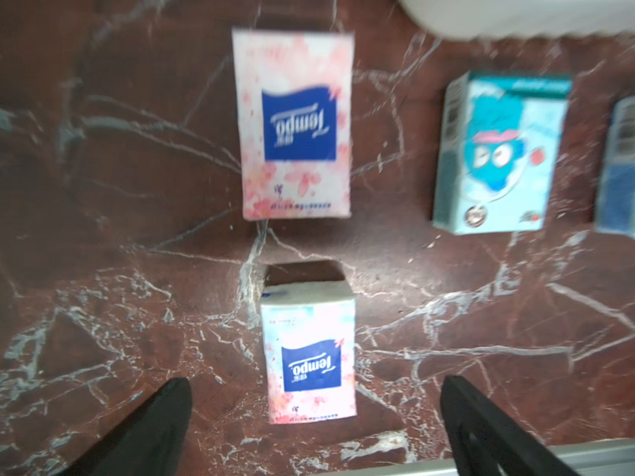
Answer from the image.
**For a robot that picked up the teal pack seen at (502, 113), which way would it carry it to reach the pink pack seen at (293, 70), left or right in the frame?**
Left

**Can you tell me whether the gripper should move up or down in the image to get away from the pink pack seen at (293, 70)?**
Down

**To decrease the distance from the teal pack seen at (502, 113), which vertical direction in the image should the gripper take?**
Up

